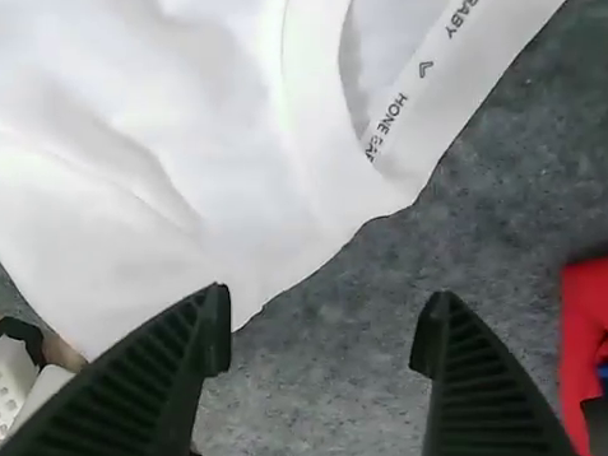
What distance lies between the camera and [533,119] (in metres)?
0.187

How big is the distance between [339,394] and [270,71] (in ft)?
0.472

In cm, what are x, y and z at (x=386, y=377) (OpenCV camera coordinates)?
(3.5, 6.3, 24.7)

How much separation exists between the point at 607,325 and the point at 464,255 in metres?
0.052

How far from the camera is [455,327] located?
115 mm

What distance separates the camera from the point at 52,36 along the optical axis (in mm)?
176

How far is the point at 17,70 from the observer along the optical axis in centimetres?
18.2

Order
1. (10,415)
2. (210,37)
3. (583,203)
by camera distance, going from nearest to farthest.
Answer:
(210,37)
(583,203)
(10,415)

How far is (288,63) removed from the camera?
0.588 ft

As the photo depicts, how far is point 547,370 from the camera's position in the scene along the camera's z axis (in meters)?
0.243

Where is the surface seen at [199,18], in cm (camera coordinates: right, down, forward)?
(-3.2, -6.4, 17.3)

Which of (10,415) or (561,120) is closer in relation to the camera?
(561,120)

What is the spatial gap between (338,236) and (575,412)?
0.119m

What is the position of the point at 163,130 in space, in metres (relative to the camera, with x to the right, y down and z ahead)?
(-0.047, -0.033, 0.191)

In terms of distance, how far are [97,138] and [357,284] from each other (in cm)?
10.9

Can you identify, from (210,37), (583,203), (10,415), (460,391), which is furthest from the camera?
(10,415)

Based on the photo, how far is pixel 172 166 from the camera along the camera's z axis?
0.198m

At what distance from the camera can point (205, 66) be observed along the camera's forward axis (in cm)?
18.0

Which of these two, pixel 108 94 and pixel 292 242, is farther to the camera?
pixel 292 242

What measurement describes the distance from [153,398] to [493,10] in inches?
5.63

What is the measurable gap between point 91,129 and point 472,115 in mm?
126

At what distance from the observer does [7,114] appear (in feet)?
0.616
